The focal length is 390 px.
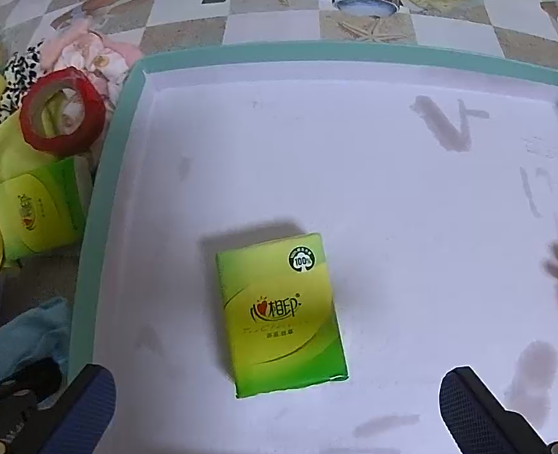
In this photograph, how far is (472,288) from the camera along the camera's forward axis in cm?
17.4

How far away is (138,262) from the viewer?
0.641 feet

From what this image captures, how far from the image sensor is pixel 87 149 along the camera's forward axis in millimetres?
209

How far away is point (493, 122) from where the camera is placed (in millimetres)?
204

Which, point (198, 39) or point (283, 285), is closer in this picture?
point (283, 285)

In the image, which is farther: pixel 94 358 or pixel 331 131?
pixel 331 131

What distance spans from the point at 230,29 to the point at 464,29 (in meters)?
0.167

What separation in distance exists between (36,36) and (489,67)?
1.215 ft

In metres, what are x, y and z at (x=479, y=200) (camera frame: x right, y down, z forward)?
(0.107, -0.016, 0.189)

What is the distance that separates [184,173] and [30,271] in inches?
4.49

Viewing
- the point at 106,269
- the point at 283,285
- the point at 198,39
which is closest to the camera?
the point at 283,285

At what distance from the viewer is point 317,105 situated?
0.711ft

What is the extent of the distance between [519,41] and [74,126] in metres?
0.313

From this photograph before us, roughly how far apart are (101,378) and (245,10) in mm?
260

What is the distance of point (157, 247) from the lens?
0.647 ft

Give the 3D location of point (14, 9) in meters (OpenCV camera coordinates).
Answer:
(-0.292, -0.250, 0.315)

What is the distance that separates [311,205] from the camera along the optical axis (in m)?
0.197

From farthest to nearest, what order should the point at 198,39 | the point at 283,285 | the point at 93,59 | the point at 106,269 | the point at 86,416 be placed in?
the point at 198,39
the point at 93,59
the point at 106,269
the point at 283,285
the point at 86,416

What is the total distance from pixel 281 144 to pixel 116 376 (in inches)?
5.91

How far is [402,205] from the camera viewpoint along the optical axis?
0.192m

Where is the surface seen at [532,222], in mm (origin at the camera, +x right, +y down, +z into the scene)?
(139, -5, 182)

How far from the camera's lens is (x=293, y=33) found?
24.2 cm
